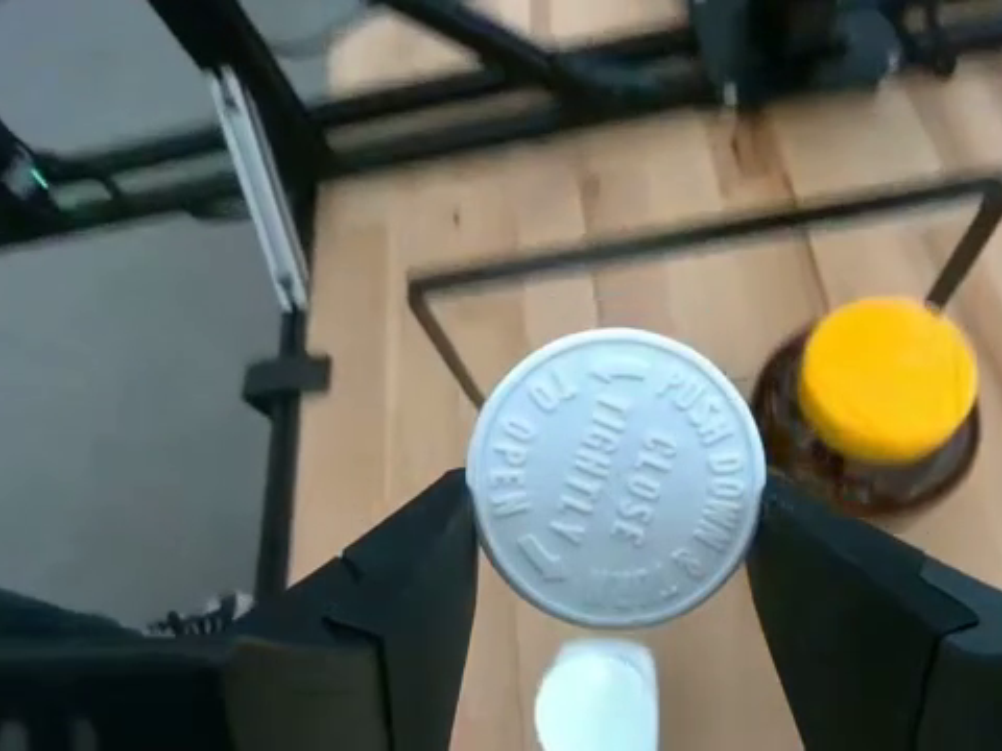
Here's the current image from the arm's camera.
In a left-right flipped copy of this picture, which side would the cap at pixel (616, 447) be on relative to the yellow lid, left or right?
right
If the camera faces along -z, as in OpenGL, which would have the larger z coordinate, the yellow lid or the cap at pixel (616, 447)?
the cap
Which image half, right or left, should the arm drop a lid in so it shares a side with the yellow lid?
right
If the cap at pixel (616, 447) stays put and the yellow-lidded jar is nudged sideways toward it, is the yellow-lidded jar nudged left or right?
left
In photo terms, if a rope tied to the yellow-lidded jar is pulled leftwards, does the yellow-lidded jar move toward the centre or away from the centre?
toward the centre
